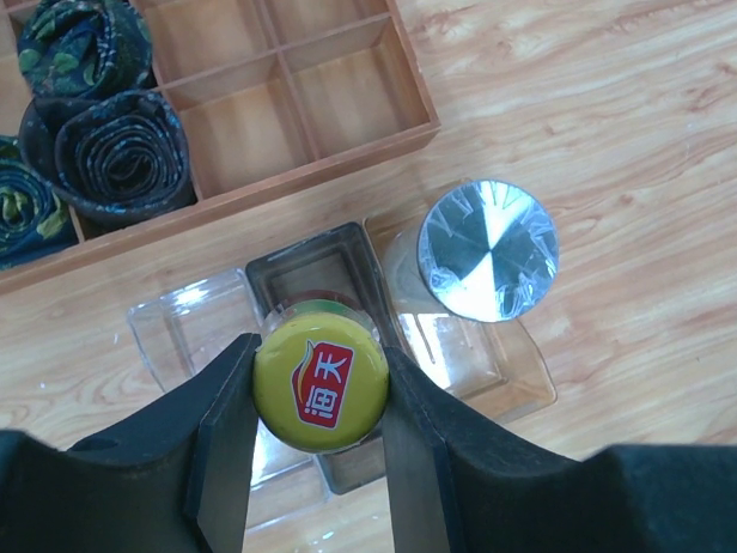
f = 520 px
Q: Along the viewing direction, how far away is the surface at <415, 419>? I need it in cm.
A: 8.9 cm
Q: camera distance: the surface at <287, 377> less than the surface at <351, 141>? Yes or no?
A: yes
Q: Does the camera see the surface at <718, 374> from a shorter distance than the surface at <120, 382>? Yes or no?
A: no
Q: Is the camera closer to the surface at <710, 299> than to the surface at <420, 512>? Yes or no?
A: no
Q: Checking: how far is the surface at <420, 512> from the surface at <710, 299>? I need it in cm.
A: 44.7 cm
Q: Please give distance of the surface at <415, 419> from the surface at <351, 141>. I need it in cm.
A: 33.8 cm
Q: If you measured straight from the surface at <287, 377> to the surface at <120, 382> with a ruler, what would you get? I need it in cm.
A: 30.9 cm
